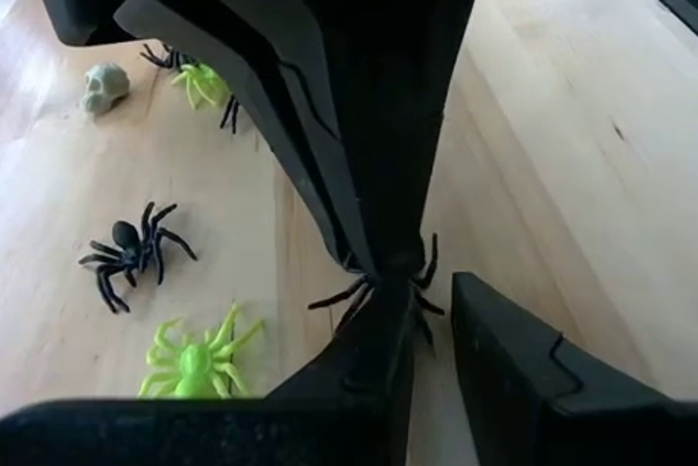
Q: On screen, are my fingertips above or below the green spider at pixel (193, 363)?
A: Above
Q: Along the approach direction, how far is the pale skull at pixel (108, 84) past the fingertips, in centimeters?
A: 8.2 centimeters
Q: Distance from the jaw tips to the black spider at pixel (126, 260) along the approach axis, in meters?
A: 0.019 meters
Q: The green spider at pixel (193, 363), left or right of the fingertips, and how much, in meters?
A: Left 0.052 meters
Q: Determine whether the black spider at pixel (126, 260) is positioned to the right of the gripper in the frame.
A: No
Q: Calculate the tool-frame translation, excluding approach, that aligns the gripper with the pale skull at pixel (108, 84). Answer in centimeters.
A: Left 11.0 centimeters, up 3.8 centimeters
